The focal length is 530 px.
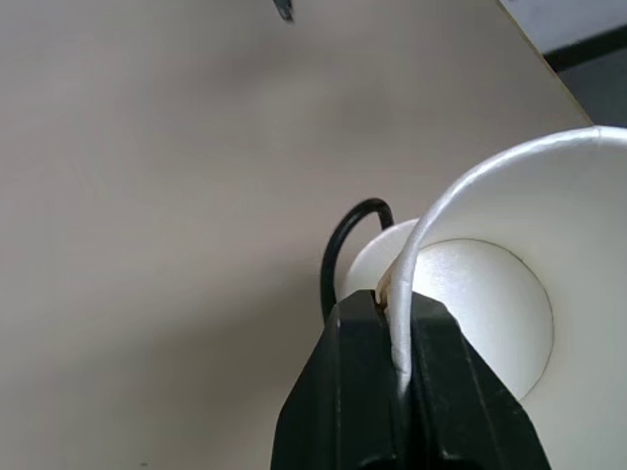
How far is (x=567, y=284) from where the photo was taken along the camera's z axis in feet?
0.427

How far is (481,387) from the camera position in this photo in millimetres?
62

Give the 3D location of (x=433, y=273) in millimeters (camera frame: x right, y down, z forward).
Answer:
(31, 10, 135)

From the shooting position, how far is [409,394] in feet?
0.215

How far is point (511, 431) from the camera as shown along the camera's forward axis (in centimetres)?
5.8

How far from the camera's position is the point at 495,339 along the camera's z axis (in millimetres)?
140

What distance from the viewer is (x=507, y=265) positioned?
0.137 metres

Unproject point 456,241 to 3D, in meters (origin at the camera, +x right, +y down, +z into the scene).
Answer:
(0.036, 0.002, 0.135)

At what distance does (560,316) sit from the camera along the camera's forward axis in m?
0.135

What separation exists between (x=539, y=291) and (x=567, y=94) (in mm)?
289

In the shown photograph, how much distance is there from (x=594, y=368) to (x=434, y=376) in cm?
8.5

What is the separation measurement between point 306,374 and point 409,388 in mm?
13

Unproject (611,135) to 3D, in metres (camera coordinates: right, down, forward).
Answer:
(0.040, -0.013, 0.070)

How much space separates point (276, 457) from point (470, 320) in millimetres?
92

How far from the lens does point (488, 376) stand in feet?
0.208

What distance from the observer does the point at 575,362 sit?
0.132 meters
